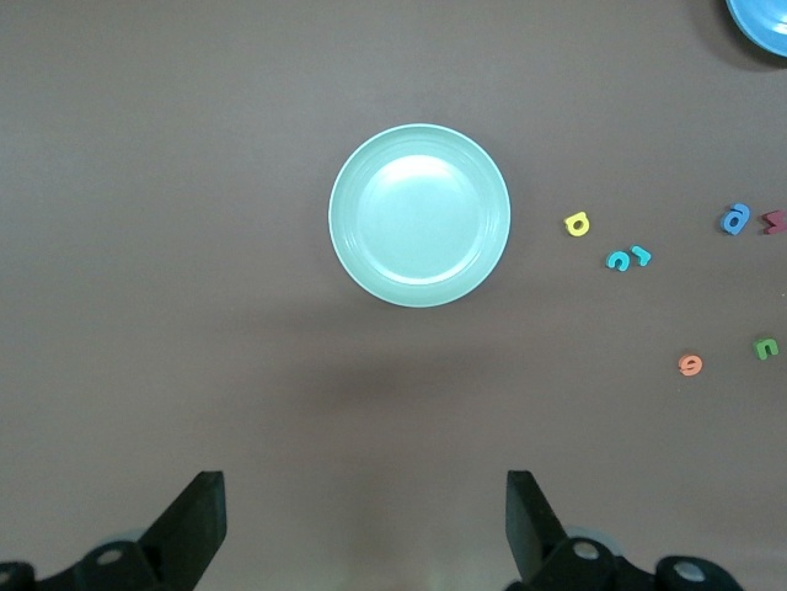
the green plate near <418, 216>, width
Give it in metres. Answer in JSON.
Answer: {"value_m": 0.199}
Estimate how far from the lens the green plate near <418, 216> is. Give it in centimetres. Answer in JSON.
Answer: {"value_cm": 53.7}
